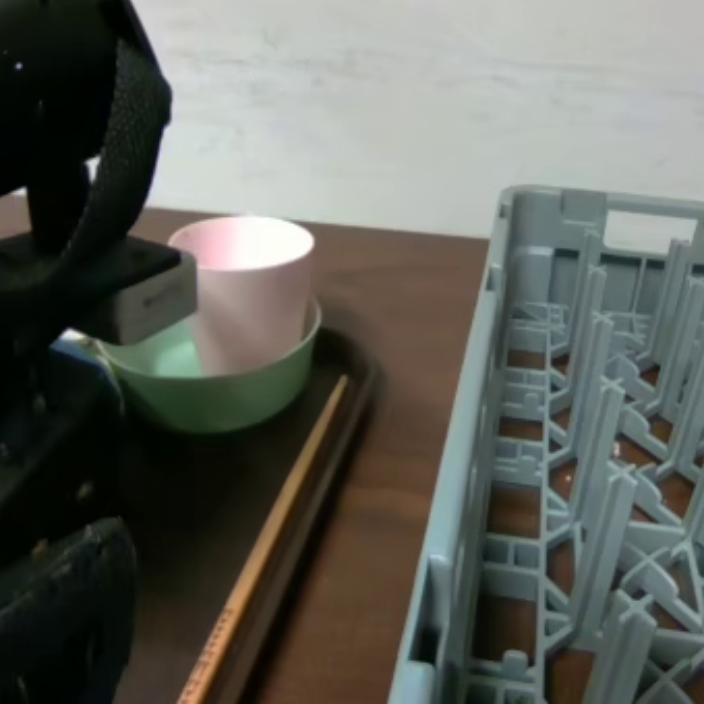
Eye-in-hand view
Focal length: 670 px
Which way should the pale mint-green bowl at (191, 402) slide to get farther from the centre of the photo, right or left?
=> left
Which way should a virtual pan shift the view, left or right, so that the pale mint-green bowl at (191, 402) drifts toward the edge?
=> right
